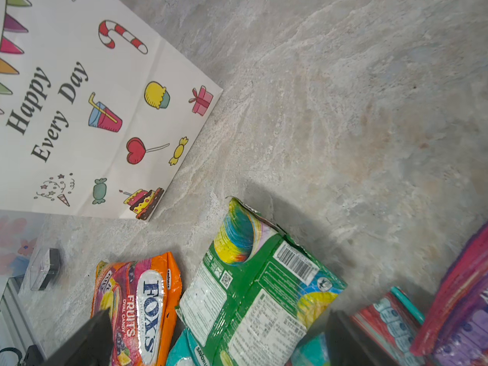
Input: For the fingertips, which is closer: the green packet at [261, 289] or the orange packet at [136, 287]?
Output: green packet
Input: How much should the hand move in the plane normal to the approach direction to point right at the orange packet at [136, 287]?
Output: left: 10.2 cm and down: 17.2 cm
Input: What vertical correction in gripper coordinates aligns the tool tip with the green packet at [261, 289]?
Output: down: 9.3 cm
